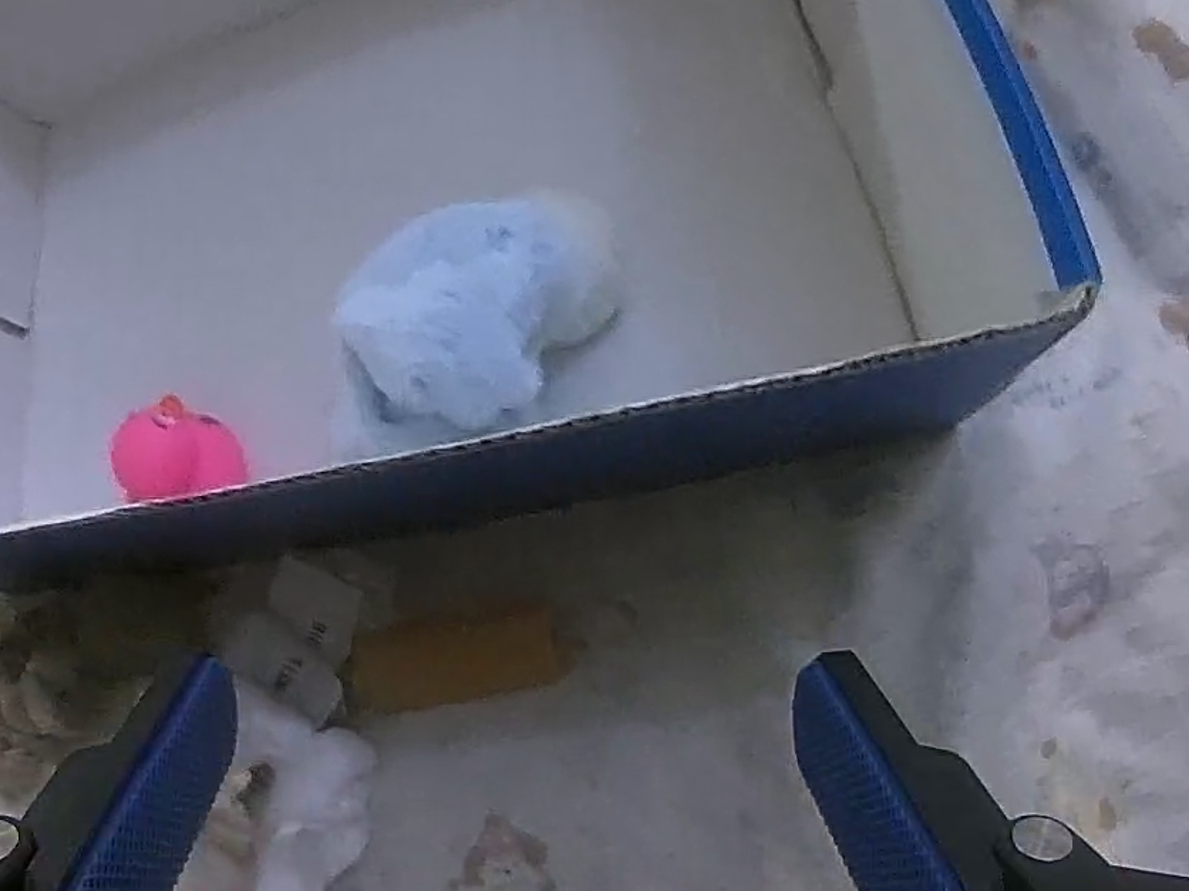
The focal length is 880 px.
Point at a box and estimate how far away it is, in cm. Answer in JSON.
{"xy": [997, 77], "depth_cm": 11.9}
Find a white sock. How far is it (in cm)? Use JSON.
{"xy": [300, 823], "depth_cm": 19.7}
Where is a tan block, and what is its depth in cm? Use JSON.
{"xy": [457, 660], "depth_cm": 22.2}
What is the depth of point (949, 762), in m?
0.082
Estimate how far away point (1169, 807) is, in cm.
15.3
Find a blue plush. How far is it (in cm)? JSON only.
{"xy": [478, 319], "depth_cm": 18.7}
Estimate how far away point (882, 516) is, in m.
0.210
